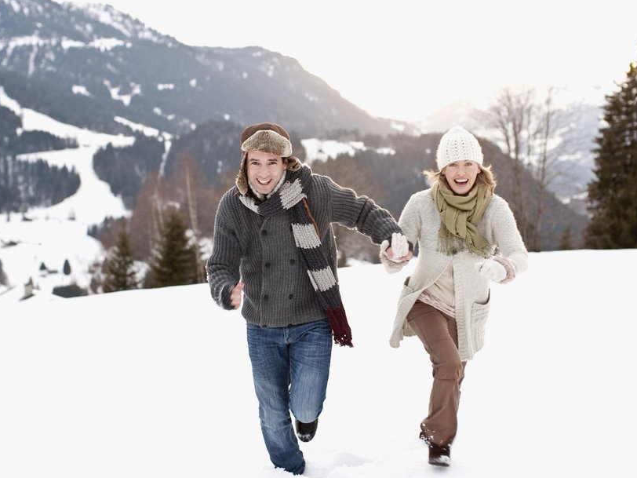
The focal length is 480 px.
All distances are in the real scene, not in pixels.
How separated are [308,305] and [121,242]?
2929 centimetres

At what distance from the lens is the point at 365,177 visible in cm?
2831

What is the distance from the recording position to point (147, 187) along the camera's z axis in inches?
1608

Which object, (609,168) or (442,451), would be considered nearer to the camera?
(442,451)

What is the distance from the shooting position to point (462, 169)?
3060mm

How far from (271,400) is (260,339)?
0.37 metres

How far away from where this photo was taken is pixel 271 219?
112 inches

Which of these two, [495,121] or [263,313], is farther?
[495,121]

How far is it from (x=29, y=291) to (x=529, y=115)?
60946 mm

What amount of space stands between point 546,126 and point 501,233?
24565mm

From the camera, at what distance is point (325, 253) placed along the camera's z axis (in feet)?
9.78

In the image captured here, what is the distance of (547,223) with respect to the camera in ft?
77.9

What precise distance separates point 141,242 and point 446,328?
4689 centimetres

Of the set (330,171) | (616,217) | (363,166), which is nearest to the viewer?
(616,217)

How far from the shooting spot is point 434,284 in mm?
3134

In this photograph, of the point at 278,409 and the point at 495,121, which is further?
the point at 495,121

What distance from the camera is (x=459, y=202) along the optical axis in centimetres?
302

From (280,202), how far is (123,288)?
2962 centimetres

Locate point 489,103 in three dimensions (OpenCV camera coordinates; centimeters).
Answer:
(823, -652, 2367)

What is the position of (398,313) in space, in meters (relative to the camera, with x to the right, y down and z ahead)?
(0.52, 0.49, 3.18)

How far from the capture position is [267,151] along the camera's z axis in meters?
2.77

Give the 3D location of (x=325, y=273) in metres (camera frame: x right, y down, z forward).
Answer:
(0.04, 0.21, 2.90)

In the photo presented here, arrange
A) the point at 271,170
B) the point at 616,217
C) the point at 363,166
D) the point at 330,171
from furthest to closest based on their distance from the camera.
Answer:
1. the point at 363,166
2. the point at 330,171
3. the point at 616,217
4. the point at 271,170
